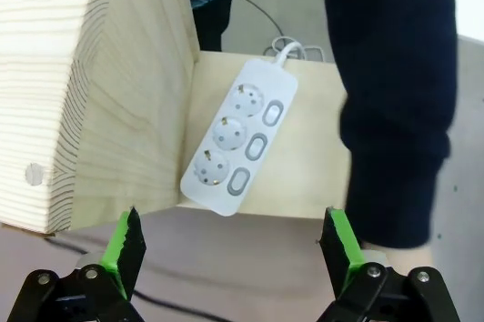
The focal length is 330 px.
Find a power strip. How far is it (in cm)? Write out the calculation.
Location: (230, 155)
Edge pixels: (204, 206), (280, 60)
Size in pixels = √((280 - 204)² + (206 - 60)²) = 165 px
True size ≈ 18.9 cm
Distance from the camera = focal length · true size / size in pixels = 330 · 18.9 / 165 = 37.8 cm
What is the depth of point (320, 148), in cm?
39.0
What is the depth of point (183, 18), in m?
0.31
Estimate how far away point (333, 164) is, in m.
0.39
